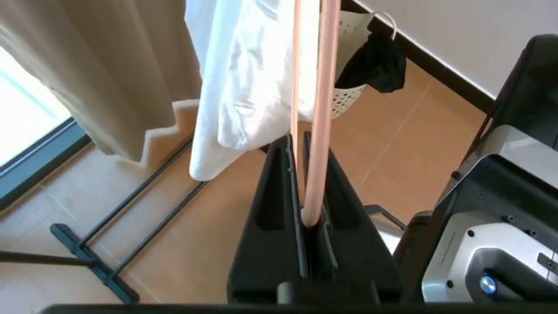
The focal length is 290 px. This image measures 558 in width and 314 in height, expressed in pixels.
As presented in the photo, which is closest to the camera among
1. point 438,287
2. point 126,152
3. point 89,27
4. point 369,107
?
point 438,287

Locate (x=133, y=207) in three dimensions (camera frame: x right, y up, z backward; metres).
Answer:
(-0.542, -0.190, -1.079)

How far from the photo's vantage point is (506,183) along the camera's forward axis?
35.1cm

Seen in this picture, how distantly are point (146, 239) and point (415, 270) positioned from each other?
97.1 centimetres

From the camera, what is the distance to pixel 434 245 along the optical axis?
316 millimetres

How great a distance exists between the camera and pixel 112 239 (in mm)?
1027

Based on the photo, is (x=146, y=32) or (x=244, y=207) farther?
(x=244, y=207)

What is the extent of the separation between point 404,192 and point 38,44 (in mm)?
1308

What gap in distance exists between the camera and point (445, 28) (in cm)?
134.0

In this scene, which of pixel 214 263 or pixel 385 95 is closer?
pixel 214 263

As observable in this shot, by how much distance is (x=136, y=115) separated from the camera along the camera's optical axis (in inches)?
39.90

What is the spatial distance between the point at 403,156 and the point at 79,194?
4.519ft

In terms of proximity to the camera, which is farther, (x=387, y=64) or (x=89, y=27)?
(x=387, y=64)

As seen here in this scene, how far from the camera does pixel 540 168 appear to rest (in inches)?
13.24

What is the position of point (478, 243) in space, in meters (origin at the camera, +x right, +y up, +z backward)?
(0.220, -0.094, -0.304)

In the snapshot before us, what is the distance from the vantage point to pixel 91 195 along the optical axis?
1078 millimetres

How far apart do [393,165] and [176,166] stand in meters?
0.96

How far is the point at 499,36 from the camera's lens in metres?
1.22

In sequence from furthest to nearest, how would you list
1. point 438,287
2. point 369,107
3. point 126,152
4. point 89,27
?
point 369,107 → point 126,152 → point 89,27 → point 438,287

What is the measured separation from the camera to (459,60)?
4.607ft

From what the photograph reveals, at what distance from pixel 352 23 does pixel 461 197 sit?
42.55 inches

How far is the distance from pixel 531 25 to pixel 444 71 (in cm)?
38.6

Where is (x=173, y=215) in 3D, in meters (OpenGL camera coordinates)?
(-0.388, -0.220, -1.080)
